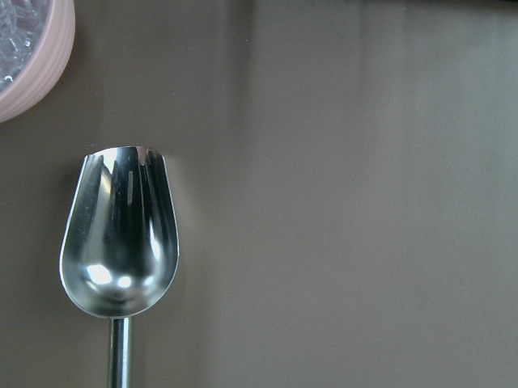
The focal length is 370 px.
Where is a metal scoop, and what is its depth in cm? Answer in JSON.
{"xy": [119, 250], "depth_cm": 31.6}
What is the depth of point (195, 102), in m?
0.346
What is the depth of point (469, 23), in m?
0.347
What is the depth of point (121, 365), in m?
0.301
